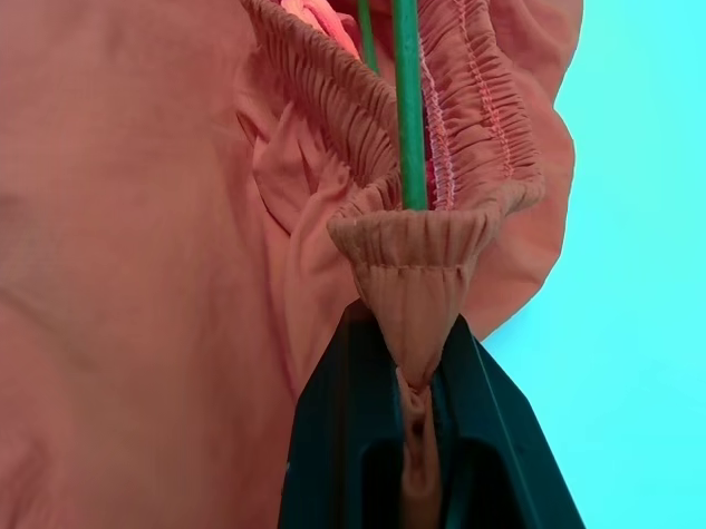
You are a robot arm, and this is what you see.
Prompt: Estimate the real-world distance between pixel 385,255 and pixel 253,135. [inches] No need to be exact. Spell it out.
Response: four inches

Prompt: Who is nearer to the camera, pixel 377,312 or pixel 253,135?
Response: pixel 377,312

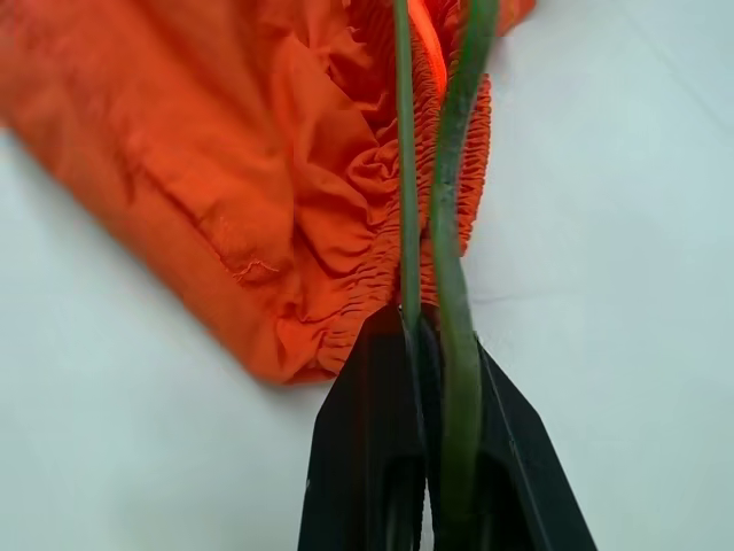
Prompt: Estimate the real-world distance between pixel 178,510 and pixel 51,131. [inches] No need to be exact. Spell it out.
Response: four inches

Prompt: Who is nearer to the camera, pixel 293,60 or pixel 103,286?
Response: pixel 103,286

